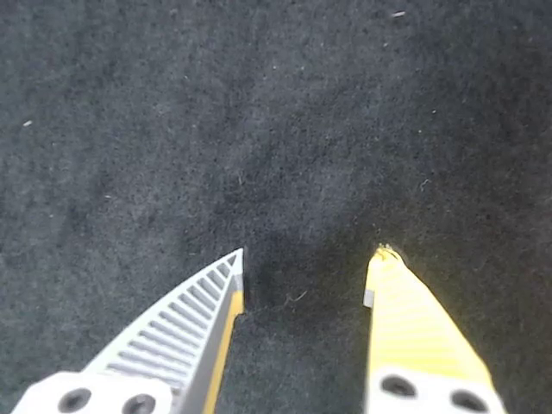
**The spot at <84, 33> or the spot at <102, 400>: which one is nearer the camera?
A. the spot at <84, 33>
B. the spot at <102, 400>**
B. the spot at <102, 400>

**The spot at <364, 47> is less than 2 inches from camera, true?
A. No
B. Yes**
A. No

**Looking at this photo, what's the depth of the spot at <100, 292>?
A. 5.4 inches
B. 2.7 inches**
A. 5.4 inches

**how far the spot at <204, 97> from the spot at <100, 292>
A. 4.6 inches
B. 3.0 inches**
B. 3.0 inches

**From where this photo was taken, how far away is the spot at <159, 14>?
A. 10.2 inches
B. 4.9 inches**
B. 4.9 inches

